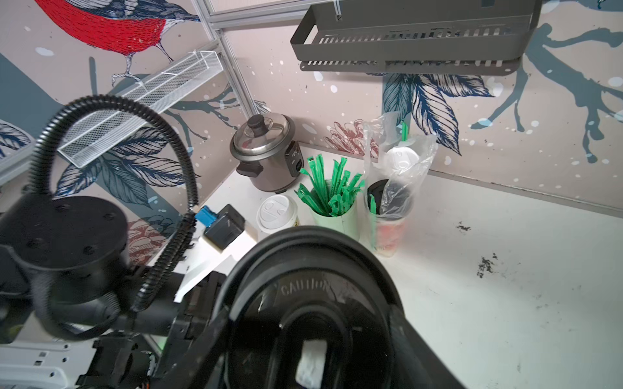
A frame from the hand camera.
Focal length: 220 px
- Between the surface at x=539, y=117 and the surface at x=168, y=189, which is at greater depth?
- That would be the surface at x=168, y=189.
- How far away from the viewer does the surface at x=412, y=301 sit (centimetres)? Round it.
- Roughly 46 centimetres.
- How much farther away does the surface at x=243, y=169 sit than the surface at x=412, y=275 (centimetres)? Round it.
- 14 centimetres, approximately.
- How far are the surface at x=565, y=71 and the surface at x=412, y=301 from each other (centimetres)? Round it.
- They're about 50 centimetres apart.
